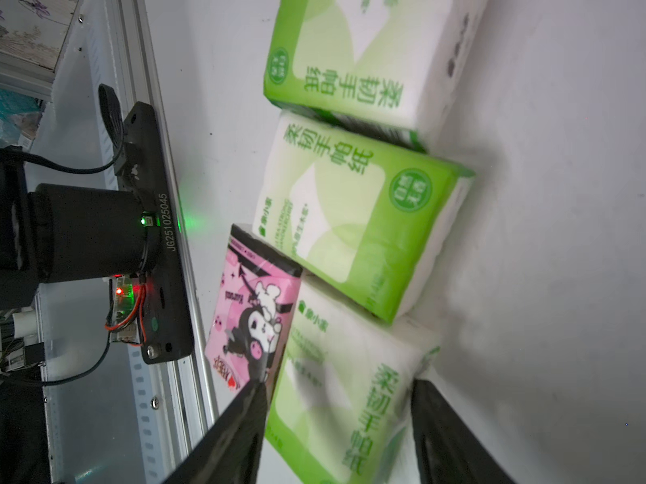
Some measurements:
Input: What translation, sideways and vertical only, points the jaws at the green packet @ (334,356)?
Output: Needs 0.1cm right and 0.9cm up to point at the green packet @ (334,356).
